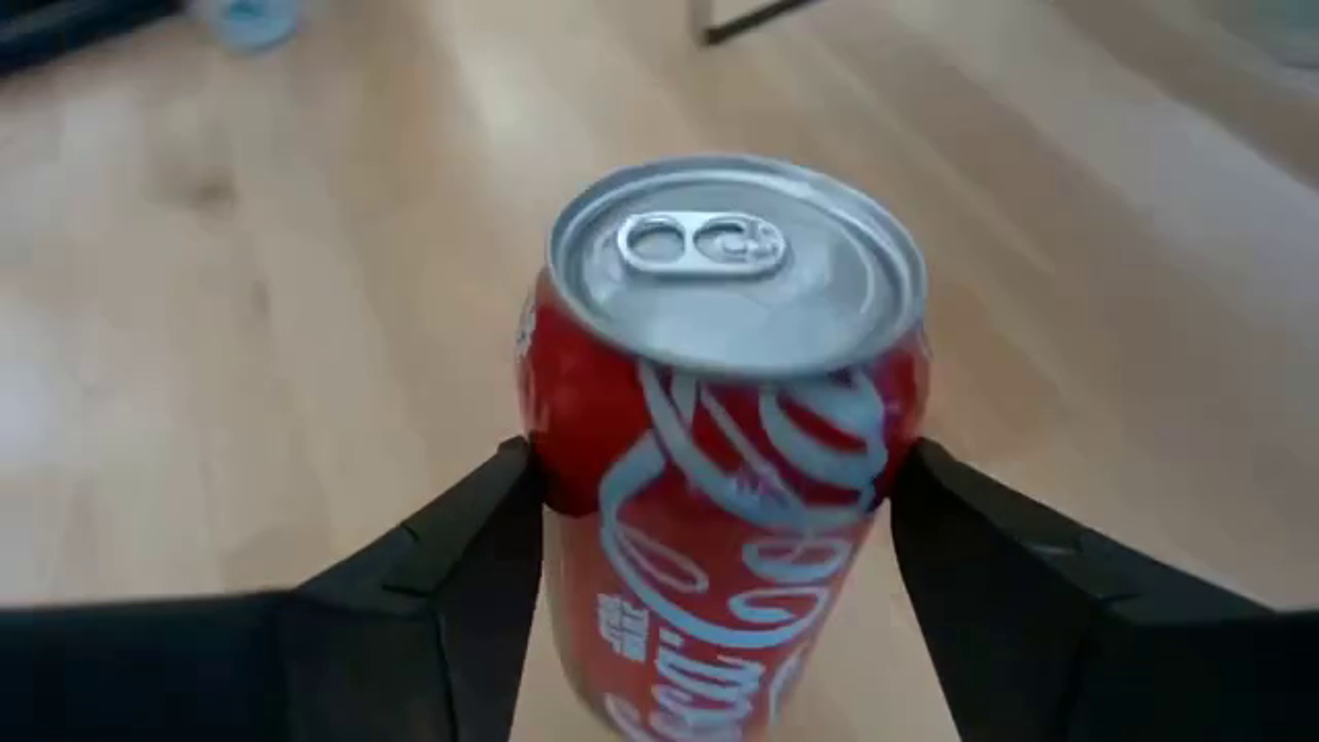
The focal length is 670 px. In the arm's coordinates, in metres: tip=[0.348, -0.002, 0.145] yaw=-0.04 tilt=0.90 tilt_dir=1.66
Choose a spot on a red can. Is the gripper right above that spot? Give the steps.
Red can: at (718, 433)
Going straight down, the gripper lands at: (721, 486)
Offset right in the image ≈ 0.001 m
Offset up in the image ≈ -0.005 m (measured in the arm's xy plane; from this camera angle, the point appears above the landing spot)
Image right, in the arm's axes = (cos(yaw), sin(yaw)) = (cos(-0.04), sin(-0.04)) = (0.999, -0.040)
Image up, in the arm's axes = (-sin(yaw), cos(yaw)) = (0.040, 0.999)
Move = offset right · image right + offset up · image up = 0.001 · (0.999, -0.040) + (-0.005) · (0.040, 0.999) = (0.001, -0.005) m
Target = tip + move = (0.348, -0.002) + (0.001, -0.005) = (0.349, -0.007) m
Length of the move = √(0.001² + (-0.005)²) = 0.005 m
Lined up (within 0.02 m)? 0.005 < 0.02, so yes
